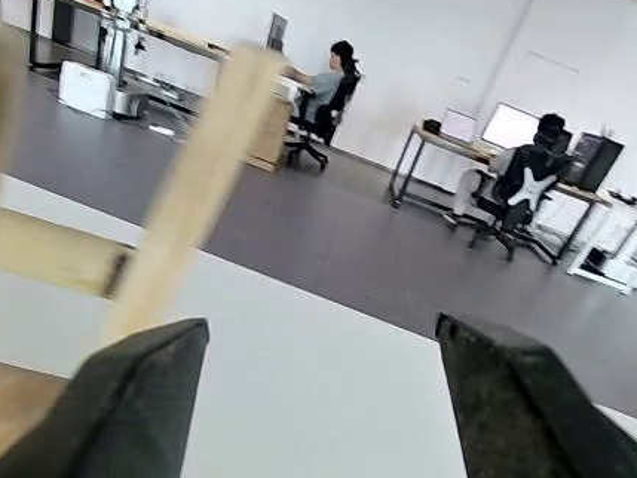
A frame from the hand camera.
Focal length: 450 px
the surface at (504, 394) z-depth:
7 cm
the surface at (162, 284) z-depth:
16 cm
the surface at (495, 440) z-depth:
7 cm
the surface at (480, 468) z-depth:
7 cm
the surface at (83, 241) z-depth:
16 cm
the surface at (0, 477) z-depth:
5 cm
